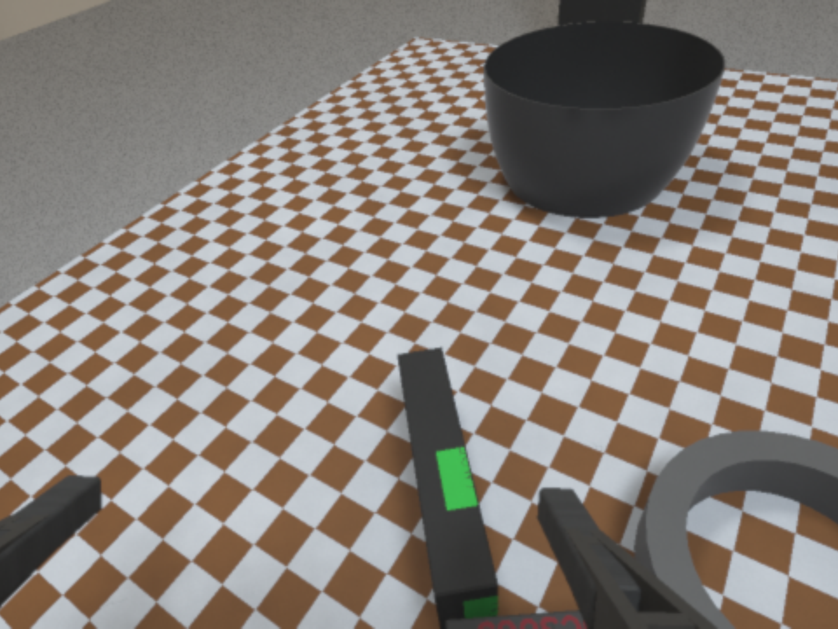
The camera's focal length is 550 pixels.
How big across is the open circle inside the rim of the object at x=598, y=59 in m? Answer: Approximately 0.145 m.
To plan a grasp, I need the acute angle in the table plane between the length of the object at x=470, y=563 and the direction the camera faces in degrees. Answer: Approximately 3°.
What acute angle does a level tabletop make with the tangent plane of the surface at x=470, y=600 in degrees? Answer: Approximately 90°.
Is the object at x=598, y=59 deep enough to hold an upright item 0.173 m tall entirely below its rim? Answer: Nope.
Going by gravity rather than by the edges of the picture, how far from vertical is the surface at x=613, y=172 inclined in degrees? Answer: Approximately 10°.
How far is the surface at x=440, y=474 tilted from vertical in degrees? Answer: Approximately 90°.
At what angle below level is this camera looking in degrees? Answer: Approximately 44°.
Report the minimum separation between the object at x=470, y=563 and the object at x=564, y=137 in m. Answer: Approximately 0.155 m.
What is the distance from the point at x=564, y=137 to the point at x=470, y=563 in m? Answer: Approximately 0.244 m.
